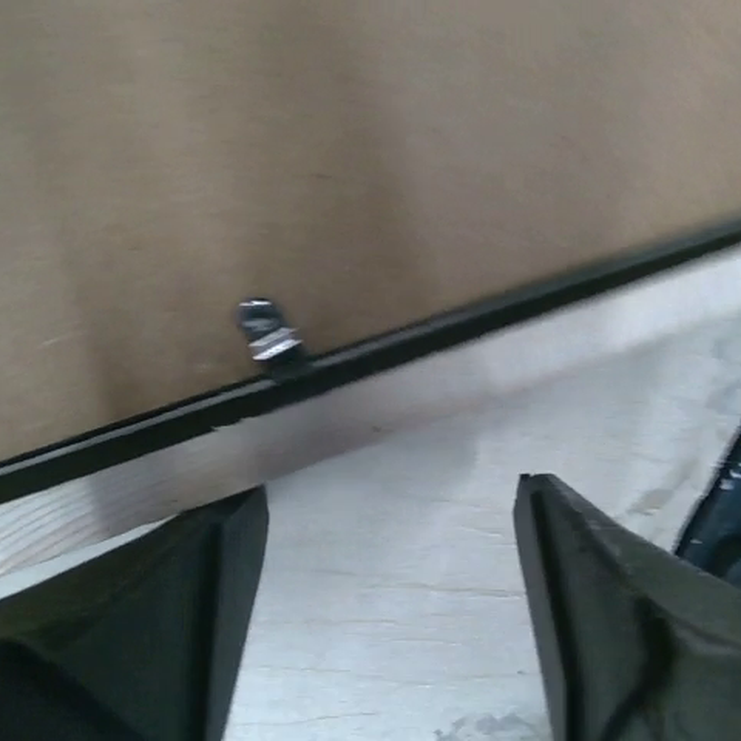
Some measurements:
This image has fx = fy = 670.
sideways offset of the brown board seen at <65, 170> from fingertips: left: 4.4 centimeters
